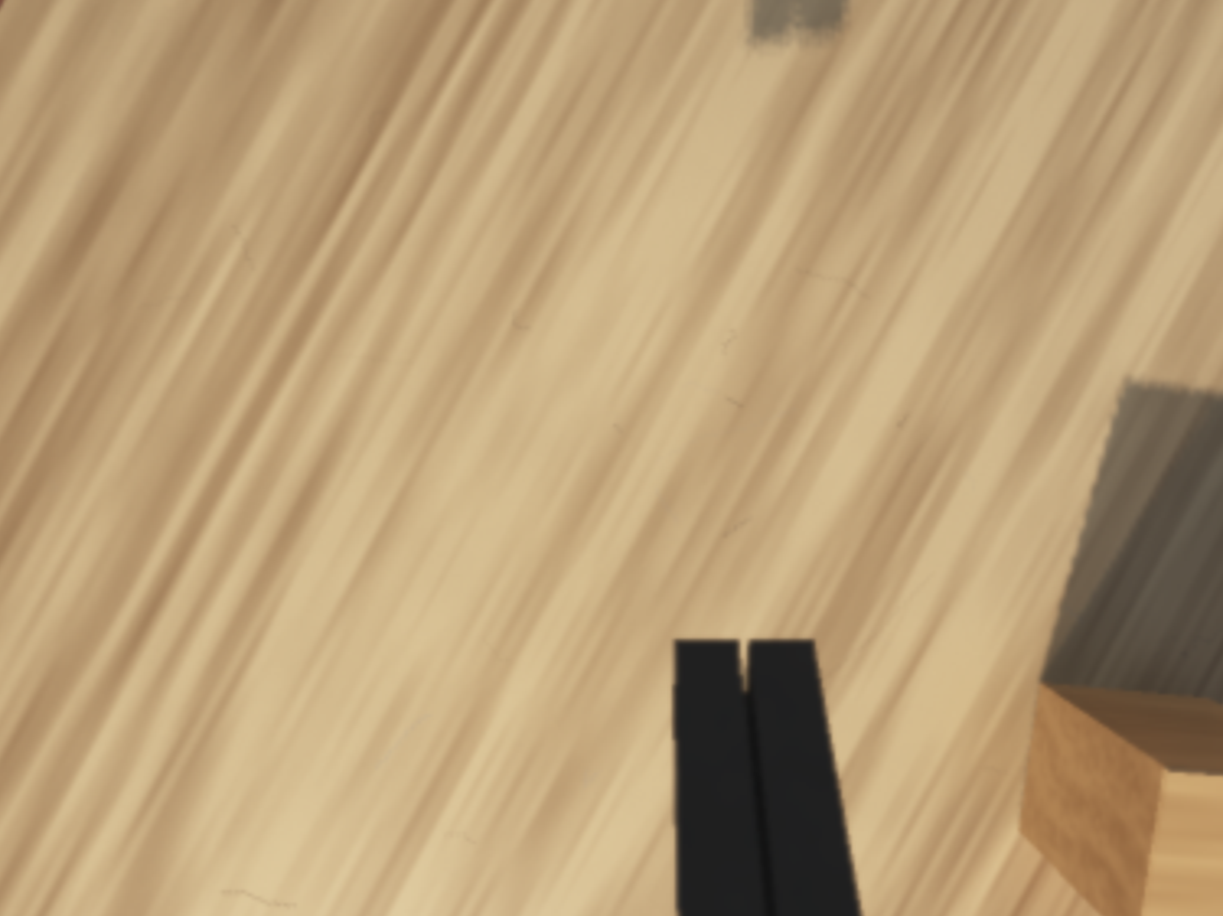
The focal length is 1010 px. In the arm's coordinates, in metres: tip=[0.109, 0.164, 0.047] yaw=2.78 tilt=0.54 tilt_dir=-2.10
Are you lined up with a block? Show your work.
Block: pixel (1192, 826)
Going straight down, the gripper lands at: (670, 554)
Error right in the image ≈ 0.078 m
Error up in the image ≈ -0.037 m
Image right, in the arm's axes = (cos(yaw), sin(yaw)) = (cos(2.78), sin(2.78)) = (-0.935, 0.354)
Image up, in the arm's axes = (-sin(yaw), cos(yaw)) = (-0.354, -0.935)
Move = error right · image right + error up · image up = 0.078 · (-0.935, 0.354) + (-0.037) · (-0.354, -0.935) = (-0.060, 0.062) m
Target = tip + move = (0.109, 0.164) + (-0.060, 0.062) = (0.049, 0.226) m
Length of the move = √((-0.060)² + 0.062²) = 0.086 m
Lined up (within 0.02 m)? 0.086 ≥ 0.02, so no
